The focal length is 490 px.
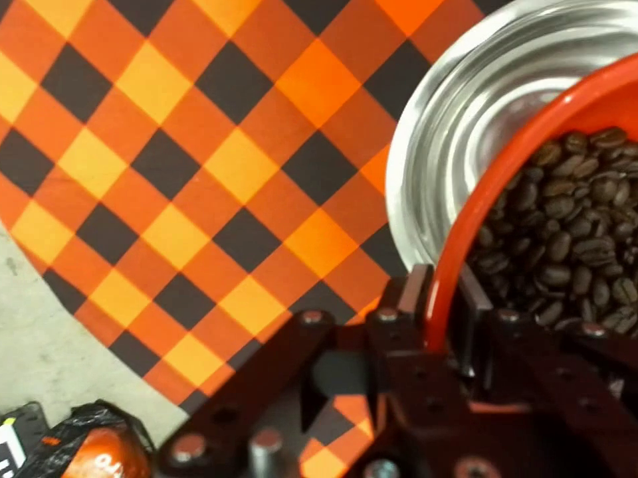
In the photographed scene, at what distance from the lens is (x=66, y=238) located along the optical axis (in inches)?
16.19

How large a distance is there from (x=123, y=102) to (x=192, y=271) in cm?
13.9

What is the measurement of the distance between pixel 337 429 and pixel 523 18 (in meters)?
0.380

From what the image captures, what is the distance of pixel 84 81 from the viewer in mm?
355

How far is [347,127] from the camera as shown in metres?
0.337

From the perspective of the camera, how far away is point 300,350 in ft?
0.376

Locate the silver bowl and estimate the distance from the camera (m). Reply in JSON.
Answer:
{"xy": [403, 178], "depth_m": 0.263}

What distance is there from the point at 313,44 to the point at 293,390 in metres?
0.266

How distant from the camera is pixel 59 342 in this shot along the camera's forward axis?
1457 mm

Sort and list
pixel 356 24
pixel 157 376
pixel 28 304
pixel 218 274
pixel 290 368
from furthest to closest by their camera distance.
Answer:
pixel 28 304
pixel 157 376
pixel 218 274
pixel 356 24
pixel 290 368

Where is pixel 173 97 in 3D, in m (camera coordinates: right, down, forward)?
(-0.102, -0.100, 0.348)

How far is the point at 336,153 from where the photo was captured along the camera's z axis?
0.346 meters

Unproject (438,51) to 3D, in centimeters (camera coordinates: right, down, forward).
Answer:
(7.6, -12.0, 30.8)

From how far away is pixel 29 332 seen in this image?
145.7cm

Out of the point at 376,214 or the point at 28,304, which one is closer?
the point at 376,214

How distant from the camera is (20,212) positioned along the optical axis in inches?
16.05

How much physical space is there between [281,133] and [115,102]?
0.122 metres

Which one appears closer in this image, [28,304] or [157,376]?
[157,376]
